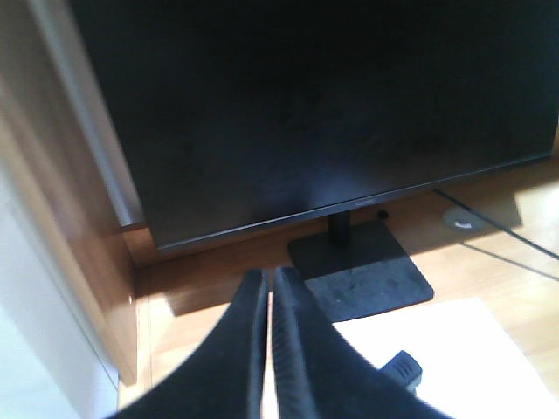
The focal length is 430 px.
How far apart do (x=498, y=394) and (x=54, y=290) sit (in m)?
0.562

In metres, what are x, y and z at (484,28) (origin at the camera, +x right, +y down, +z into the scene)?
(0.239, -0.185, 0.471)

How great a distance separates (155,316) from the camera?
659 mm

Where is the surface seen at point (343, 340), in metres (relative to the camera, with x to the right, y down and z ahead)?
(0.015, 0.027, 0.082)

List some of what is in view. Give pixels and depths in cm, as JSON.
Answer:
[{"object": "stapler", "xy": [403, 369], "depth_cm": 45.0}, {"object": "paper", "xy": [462, 349], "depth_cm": 54.5}]

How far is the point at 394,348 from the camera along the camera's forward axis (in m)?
0.558

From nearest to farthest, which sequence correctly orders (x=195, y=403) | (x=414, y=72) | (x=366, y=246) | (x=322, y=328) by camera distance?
(x=195, y=403)
(x=322, y=328)
(x=414, y=72)
(x=366, y=246)

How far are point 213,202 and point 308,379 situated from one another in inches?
17.56

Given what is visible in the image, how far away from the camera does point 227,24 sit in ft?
1.342

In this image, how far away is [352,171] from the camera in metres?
0.527

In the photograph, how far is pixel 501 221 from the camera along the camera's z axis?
0.737 m

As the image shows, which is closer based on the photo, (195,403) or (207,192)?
(195,403)

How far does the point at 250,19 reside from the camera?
412 mm

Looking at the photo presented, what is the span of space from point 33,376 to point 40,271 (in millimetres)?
124

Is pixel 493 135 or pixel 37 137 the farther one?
pixel 493 135

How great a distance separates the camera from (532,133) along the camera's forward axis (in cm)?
55.7

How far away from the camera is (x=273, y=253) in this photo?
2.422 ft

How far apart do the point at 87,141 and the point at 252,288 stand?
58.7cm
